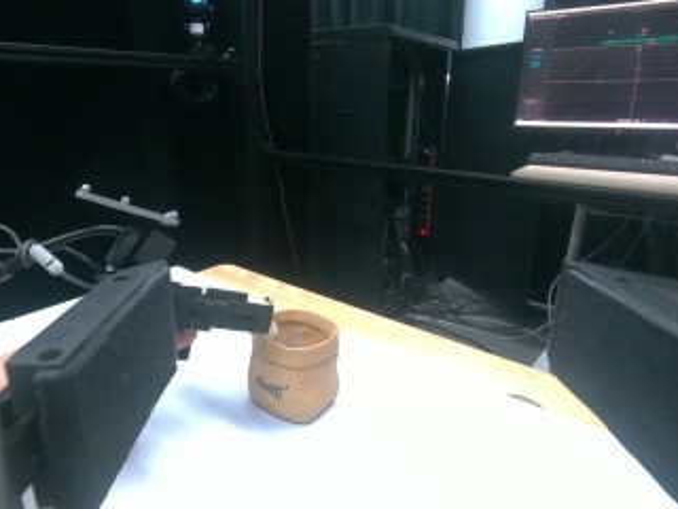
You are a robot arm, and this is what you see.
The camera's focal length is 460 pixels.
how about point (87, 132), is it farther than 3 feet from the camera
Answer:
Yes
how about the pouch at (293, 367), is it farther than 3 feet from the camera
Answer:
No
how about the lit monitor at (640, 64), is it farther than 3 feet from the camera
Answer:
Yes
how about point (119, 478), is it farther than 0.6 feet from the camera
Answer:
Yes
